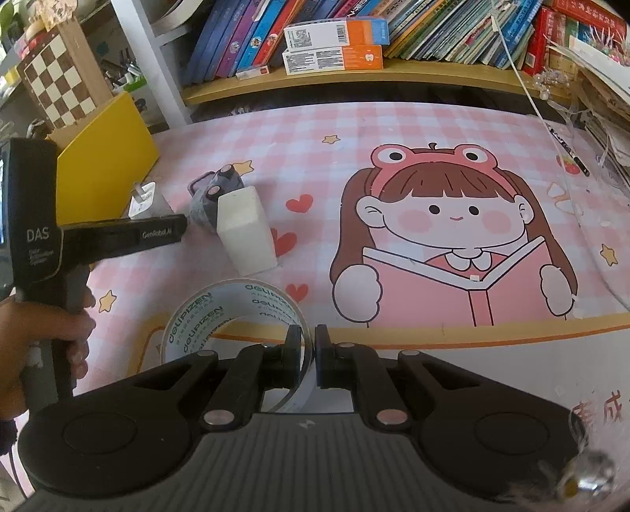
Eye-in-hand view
Question: Give me the range from the camera to point (482, 103).
Answer: approx. 433 millimeters

Question: How far off is point (506, 301) from whoever took this picture?
Answer: approx. 172 millimeters

Question: Find the distance between point (165, 299) and the camera.
Answer: approx. 229 millimeters

Question: What's the camera's distance to point (56, 266)?
Answer: approx. 126 millimeters

Question: Checking: how far is point (506, 301) from point (315, 29)?
Answer: approx. 400 millimeters

